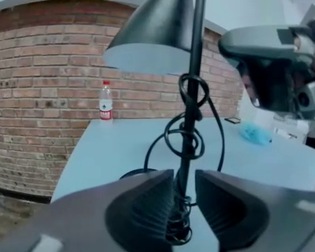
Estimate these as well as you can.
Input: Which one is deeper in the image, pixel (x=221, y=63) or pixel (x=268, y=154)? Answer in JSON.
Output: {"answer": "pixel (x=221, y=63)"}
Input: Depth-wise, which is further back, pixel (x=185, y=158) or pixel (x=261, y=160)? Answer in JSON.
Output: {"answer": "pixel (x=261, y=160)"}
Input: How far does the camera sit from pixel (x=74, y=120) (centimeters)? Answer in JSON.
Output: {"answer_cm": 67.3}
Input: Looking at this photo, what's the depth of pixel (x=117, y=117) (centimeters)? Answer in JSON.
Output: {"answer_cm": 73.6}
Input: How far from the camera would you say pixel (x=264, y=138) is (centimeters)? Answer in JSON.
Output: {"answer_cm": 47.9}
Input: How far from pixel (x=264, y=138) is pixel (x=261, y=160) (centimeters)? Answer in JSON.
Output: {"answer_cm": 19.8}
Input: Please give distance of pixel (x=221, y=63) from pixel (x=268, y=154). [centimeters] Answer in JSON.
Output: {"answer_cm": 74.1}
